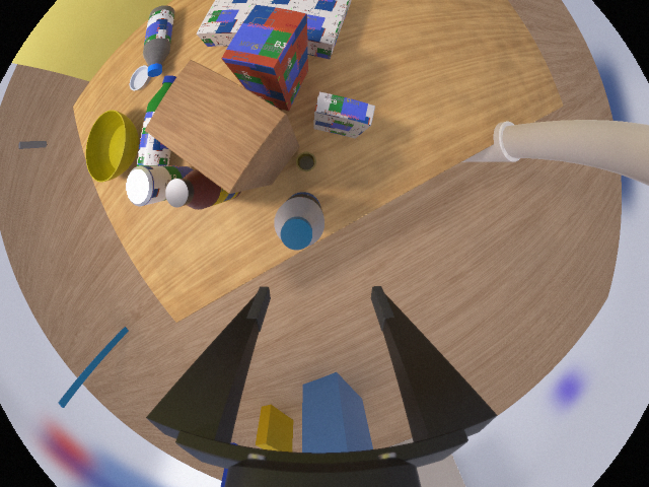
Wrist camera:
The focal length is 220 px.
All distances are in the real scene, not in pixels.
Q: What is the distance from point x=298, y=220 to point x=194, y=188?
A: 12.3cm.
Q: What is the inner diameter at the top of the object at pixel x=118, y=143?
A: 13.4cm.
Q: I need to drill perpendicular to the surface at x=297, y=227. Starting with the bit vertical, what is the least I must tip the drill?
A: 0 degrees.
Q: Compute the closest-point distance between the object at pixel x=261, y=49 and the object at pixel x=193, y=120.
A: 2.2cm.
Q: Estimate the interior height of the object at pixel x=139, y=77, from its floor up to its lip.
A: 1.0cm.
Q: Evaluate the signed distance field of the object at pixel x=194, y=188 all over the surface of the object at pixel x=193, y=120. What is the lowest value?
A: 1.7cm.
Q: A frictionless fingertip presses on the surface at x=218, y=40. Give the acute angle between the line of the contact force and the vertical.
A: 90 degrees.
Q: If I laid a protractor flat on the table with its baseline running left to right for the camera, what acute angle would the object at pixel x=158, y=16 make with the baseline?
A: 82 degrees.
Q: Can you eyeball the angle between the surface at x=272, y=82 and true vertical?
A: 0 degrees.
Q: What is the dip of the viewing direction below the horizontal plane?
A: 73 degrees.
